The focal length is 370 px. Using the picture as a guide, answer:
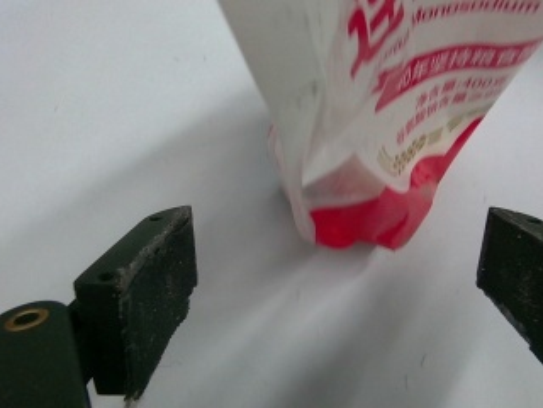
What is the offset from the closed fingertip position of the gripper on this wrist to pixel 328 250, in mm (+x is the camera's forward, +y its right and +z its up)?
(44, 4, -12)

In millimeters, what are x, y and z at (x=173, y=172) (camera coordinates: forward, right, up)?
(181, -46, 15)

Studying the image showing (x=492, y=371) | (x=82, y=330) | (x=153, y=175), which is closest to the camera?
(x=82, y=330)

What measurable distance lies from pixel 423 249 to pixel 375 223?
0.061 meters

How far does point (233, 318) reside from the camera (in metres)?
0.142

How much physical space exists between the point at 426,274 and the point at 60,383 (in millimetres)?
135

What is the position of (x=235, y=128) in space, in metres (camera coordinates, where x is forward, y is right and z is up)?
(0.194, -0.018, 0.039)

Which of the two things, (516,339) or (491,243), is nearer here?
(491,243)

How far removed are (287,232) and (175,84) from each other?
11.6 cm

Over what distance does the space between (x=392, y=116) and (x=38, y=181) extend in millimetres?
164

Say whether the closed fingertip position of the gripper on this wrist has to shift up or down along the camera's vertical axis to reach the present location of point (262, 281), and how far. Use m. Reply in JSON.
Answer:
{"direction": "down", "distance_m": 0.024}

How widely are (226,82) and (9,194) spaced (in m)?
0.119

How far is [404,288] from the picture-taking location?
14.6 centimetres

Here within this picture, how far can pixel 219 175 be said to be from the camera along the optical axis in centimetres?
17.8

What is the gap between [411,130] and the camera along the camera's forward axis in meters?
0.116

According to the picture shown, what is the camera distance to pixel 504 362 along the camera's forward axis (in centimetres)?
12.9

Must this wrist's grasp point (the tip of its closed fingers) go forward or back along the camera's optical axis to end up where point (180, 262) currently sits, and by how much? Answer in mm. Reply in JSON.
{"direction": "back", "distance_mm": 21}

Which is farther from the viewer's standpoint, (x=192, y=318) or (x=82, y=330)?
(x=192, y=318)

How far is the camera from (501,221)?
0.085 metres

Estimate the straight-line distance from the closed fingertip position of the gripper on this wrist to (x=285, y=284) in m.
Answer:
0.046

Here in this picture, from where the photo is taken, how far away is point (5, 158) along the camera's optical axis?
7.52 inches

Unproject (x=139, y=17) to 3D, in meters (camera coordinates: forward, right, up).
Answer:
(0.257, -0.088, 0.126)

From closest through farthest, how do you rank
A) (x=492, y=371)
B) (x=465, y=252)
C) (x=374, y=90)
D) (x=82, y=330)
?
1. (x=82, y=330)
2. (x=374, y=90)
3. (x=492, y=371)
4. (x=465, y=252)

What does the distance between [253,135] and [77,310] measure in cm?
13.5

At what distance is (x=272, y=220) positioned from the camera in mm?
165

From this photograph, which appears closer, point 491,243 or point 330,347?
point 491,243

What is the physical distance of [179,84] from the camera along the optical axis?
8.52 inches
